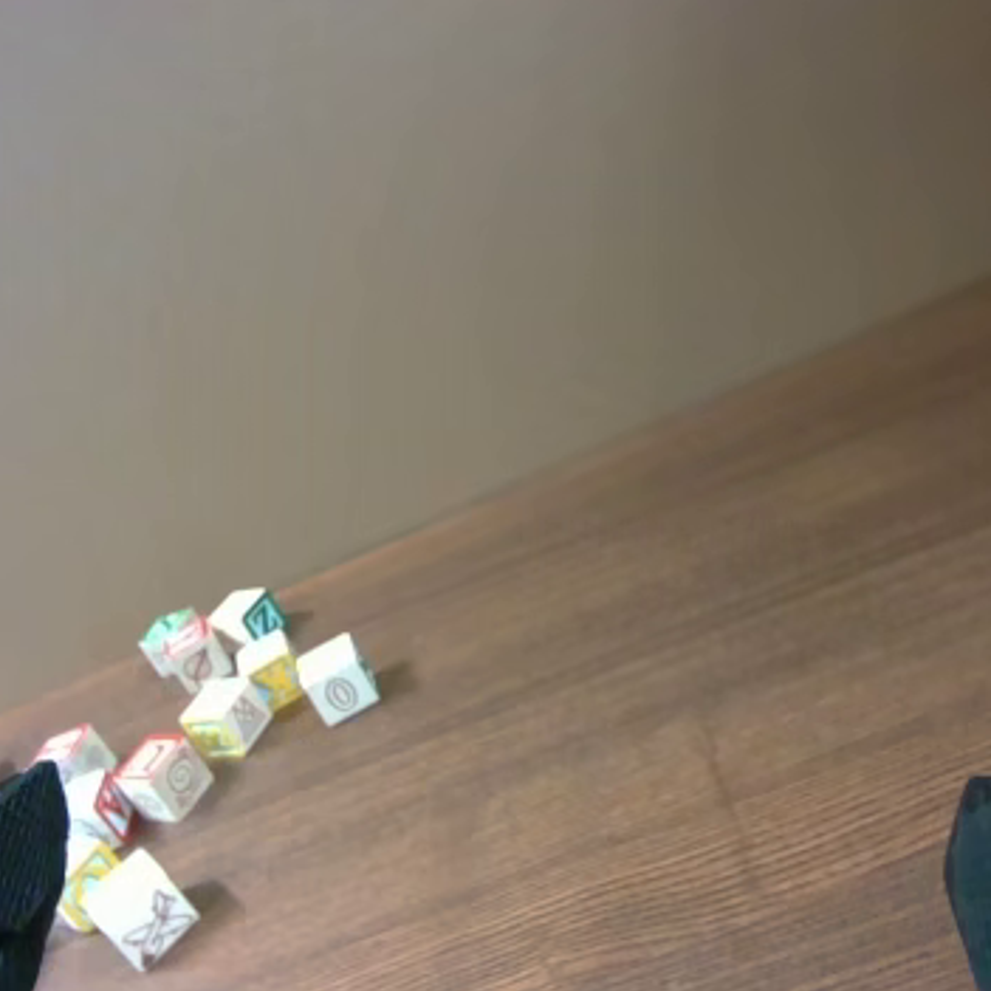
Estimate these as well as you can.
Which is safer from a crop that removes the bottom part of the photo, the white cube at 136,907 or the yellow-faced cube at 269,656?
The yellow-faced cube.
Would shoving the pale cube at 224,721 rightward bring it closer to the middle of the picture?
Yes.
